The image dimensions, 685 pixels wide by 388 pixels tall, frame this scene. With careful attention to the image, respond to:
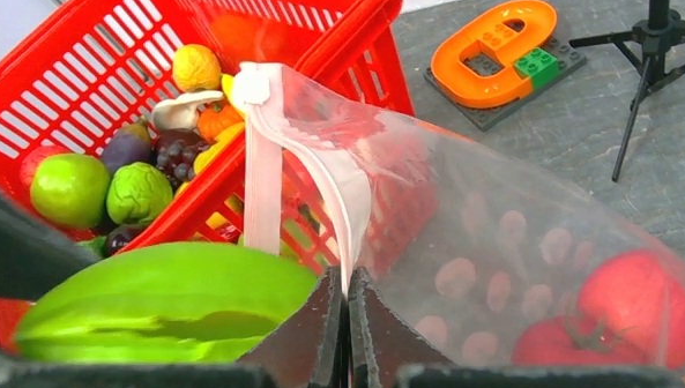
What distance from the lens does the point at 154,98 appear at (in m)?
0.65

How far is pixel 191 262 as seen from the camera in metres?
0.15

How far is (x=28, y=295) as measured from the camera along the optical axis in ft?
0.57

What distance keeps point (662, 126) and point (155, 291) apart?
1.471 feet

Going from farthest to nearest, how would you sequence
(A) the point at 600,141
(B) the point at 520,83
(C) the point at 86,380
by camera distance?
(B) the point at 520,83
(A) the point at 600,141
(C) the point at 86,380

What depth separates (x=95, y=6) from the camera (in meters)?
0.58

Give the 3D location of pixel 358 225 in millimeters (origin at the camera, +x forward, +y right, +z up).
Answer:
(145, 5, -9)

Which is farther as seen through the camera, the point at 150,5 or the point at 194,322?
the point at 150,5

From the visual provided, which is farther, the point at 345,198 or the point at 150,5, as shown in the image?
the point at 150,5

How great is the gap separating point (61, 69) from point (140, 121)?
10.3cm

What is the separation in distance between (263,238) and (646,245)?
305 millimetres

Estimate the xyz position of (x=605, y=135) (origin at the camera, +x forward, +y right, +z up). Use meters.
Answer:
(0.451, 0.240, 0.053)

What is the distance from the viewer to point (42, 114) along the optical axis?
58.0 cm

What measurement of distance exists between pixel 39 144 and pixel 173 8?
22.7cm

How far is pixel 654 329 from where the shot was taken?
1.020ft

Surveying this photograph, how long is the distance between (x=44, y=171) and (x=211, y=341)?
0.45 meters

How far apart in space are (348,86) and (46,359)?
0.746ft

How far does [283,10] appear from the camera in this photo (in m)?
0.42

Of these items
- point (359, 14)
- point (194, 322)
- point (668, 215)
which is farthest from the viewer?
point (668, 215)

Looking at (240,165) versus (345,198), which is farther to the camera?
(240,165)

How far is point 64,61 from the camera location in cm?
57.9

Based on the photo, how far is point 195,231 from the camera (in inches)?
10.39

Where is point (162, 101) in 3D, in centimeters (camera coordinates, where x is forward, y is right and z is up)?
(65.5, -23.3, 12.0)
